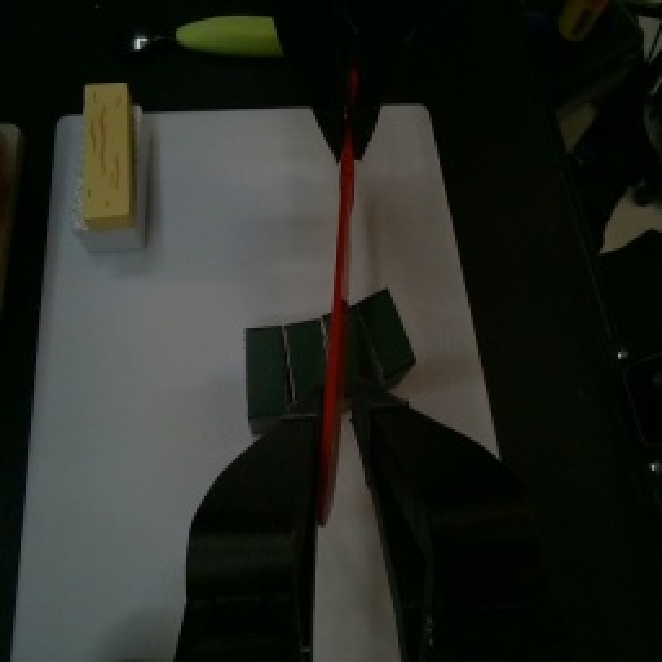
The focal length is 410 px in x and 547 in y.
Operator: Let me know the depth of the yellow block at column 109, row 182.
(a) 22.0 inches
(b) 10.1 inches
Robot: b
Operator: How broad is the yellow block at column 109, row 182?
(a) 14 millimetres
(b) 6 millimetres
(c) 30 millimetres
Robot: c
